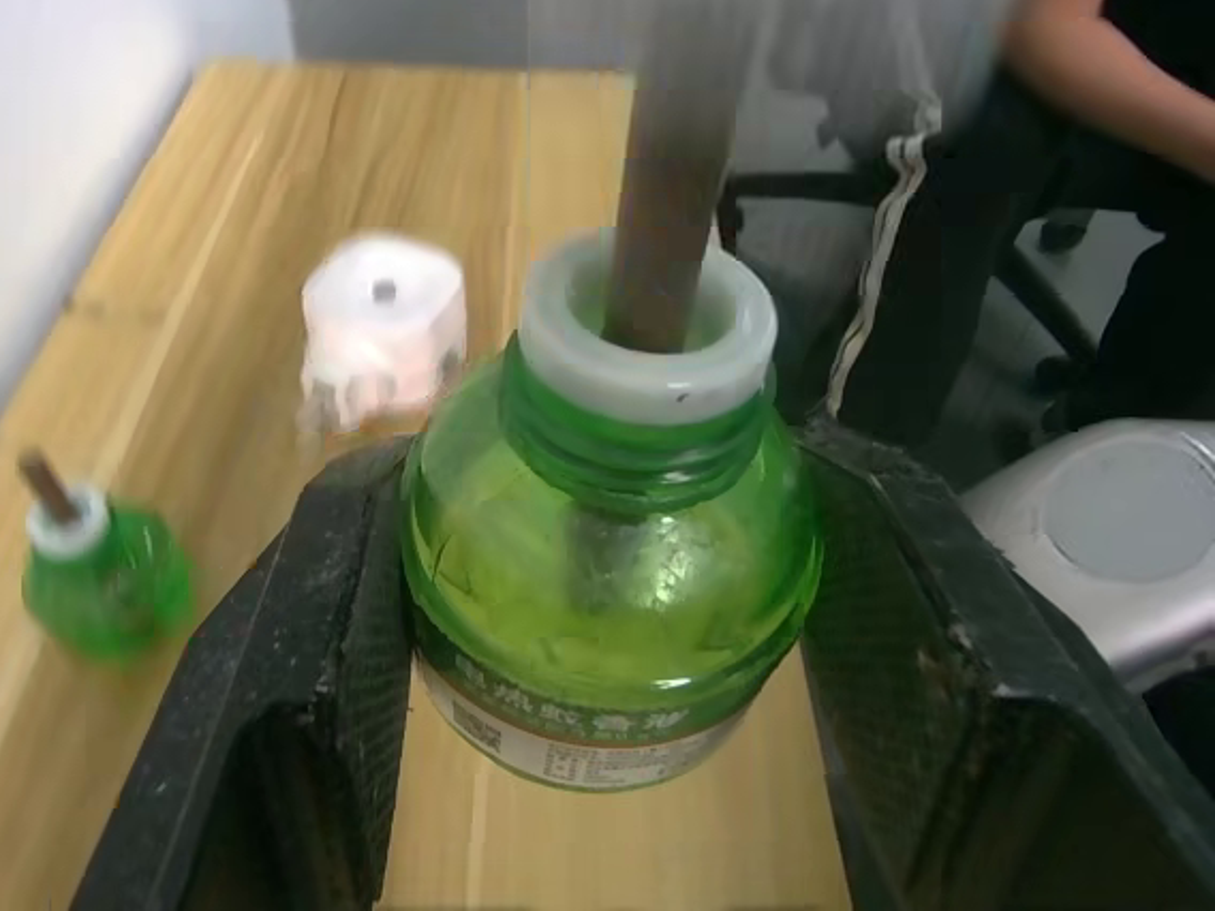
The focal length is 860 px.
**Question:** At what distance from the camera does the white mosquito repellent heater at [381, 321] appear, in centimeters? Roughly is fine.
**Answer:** Approximately 31 centimeters.

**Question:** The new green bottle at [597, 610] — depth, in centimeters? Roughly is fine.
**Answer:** Approximately 7 centimeters.

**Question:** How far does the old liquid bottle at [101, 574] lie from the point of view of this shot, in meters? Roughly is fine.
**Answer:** Approximately 0.25 meters.

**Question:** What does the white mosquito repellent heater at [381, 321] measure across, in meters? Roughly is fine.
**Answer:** Approximately 0.06 meters.

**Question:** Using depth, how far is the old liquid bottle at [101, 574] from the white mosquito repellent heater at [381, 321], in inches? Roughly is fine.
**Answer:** Approximately 5 inches.

